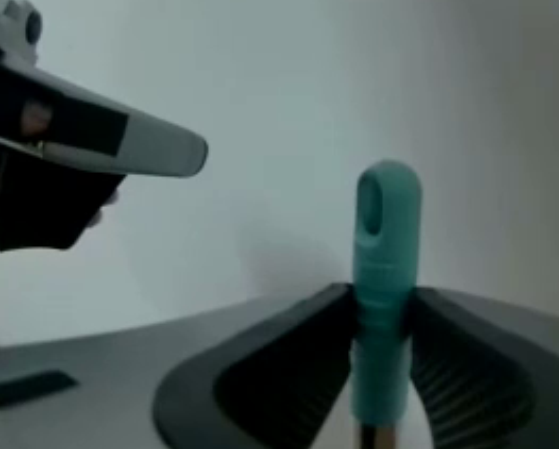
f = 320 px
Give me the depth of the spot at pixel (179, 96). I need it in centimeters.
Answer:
Its depth is about 29.5 cm.
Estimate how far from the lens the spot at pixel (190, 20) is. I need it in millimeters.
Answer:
I'd say 262 mm.
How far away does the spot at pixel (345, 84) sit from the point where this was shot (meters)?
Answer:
Somewhere near 0.213 m.
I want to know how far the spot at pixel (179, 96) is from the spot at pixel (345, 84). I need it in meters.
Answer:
They're about 0.165 m apart.
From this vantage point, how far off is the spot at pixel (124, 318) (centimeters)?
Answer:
Roughly 47.6 cm from the viewpoint.
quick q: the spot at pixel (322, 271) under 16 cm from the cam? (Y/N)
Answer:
N
